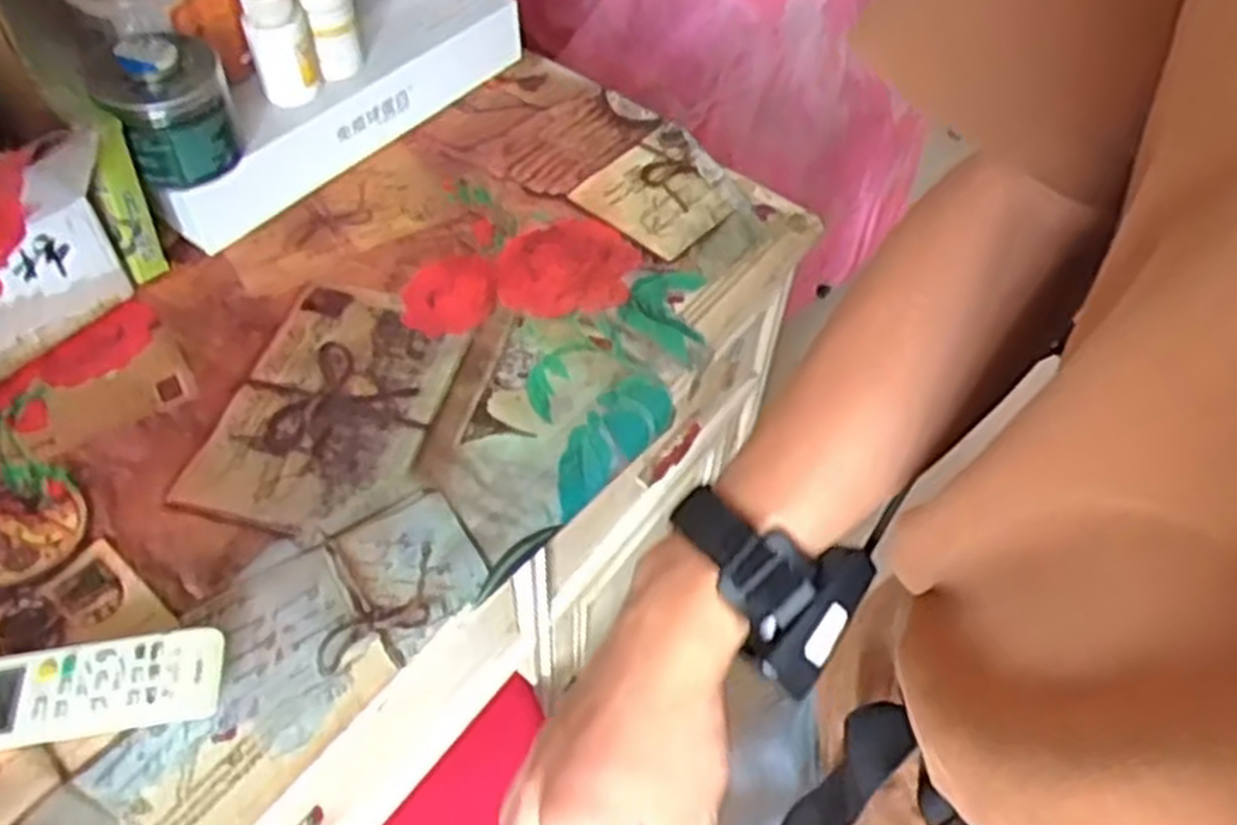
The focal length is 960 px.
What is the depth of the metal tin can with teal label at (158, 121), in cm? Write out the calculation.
Endpoints: (130, 35), (216, 178)
Real span ≈ 11.5 cm
Span in the image = sqrt((216 - 130)^2 + (178 - 35)^2) = 167 px
Depth = focal length * real span / span in the image = 960 * 11.5 / 167 = 66.1 cm
